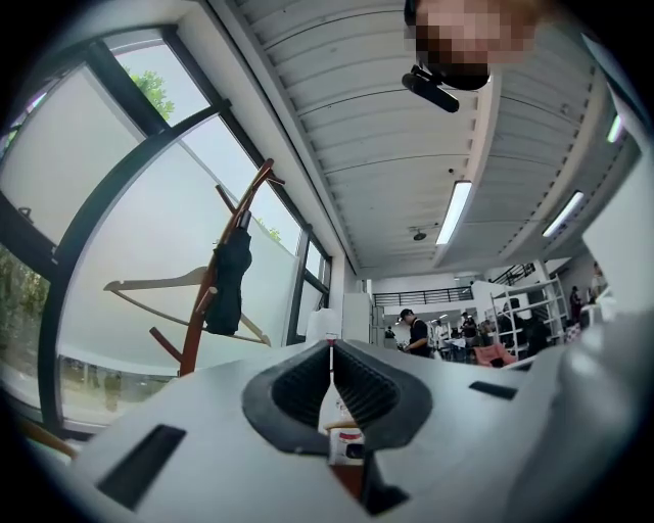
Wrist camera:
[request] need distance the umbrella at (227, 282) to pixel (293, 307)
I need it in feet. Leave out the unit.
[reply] 4.6
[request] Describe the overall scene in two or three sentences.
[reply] A wide-angle view shows a bright indoor space with large dark-framed windows on the left and a ribbed ceiling with strip lights. A coat stand holding a hanger and a dark folded item stands by the windows, while people and shelving are visible in the background. The gripper's black ribbed jaws are in the foreground, and part of a blurred-out face appears at the top.
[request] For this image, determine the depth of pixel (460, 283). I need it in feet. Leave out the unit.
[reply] 15.5
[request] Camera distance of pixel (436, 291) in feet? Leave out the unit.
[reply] 16.4
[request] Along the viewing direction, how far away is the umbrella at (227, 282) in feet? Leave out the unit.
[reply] 1.0
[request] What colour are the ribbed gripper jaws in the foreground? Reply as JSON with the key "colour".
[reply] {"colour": "black"}
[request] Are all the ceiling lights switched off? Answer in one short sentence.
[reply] No, there are ceiling lights switched on.
